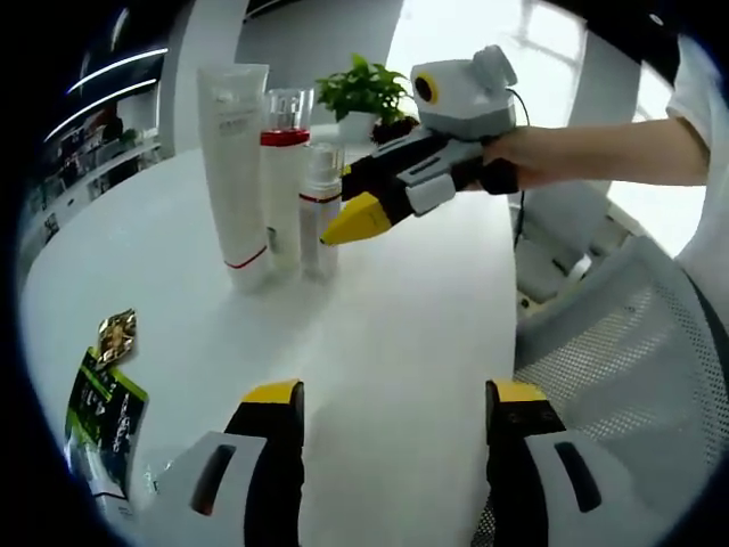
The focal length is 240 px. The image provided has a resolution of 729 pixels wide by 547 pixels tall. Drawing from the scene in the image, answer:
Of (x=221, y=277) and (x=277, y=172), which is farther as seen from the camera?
(x=221, y=277)

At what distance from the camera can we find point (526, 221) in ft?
4.083

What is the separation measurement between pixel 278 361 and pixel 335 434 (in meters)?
0.065

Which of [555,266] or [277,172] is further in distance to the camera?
[555,266]

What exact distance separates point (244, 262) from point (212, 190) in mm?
66

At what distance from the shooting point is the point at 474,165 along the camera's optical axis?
144mm

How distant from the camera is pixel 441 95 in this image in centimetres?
12.9

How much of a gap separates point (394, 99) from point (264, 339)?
94.9 centimetres

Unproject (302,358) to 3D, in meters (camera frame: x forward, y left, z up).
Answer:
(0.159, 0.061, -0.055)

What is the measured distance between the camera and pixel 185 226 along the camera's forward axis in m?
0.248

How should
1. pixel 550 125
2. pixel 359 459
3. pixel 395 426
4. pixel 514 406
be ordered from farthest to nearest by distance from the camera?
1. pixel 550 125
2. pixel 395 426
3. pixel 359 459
4. pixel 514 406

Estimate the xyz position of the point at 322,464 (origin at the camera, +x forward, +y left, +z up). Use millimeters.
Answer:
(106, 38, -106)

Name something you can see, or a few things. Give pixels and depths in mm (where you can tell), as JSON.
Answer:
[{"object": "tall white tube", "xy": [232, 160], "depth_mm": 118}, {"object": "white table", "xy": [400, 309], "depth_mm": 213}, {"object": "potted plant", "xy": [362, 91], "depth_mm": 674}, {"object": "grey mesh chair", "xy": [638, 365]}, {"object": "small clear-capped pump bottle", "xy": [320, 211]}, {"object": "red collar", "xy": [285, 138], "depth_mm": 149}]

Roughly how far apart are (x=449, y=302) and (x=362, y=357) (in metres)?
0.105

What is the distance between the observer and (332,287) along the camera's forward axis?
217 mm

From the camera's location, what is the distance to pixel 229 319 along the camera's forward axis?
0.546ft

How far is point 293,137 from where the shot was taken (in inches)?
6.04

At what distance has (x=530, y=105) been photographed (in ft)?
4.520
